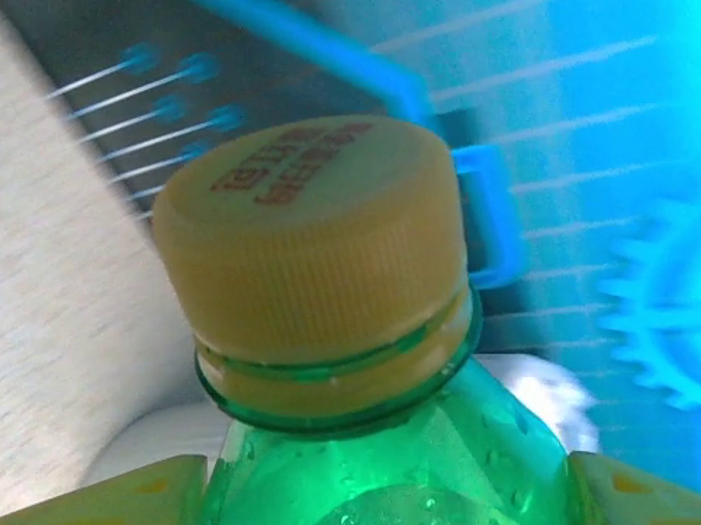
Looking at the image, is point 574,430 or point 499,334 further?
point 499,334

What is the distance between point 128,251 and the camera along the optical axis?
0.464 metres

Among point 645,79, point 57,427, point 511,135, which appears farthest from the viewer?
point 57,427

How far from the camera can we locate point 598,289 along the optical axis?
401mm

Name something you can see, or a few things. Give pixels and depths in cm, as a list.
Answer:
- green bottle (383,488): 6.8 cm

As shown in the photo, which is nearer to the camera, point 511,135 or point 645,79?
point 645,79

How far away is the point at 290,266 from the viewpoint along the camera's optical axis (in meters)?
0.062

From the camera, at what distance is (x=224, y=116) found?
0.399 m

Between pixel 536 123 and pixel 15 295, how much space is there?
13.84 inches

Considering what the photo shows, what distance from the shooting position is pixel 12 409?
14.43 inches

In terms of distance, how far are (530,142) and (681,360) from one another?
0.221 meters

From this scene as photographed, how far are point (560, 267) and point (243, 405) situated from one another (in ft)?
1.206

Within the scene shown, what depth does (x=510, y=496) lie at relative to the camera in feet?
0.223

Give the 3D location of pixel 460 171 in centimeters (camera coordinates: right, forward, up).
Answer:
(7.3, 37.4, 6.0)

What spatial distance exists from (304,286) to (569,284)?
38.2 centimetres

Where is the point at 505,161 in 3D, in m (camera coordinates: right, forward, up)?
(0.100, 0.360, 0.064)

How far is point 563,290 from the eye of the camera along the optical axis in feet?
1.350

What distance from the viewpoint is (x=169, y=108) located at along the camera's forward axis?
1.336 ft
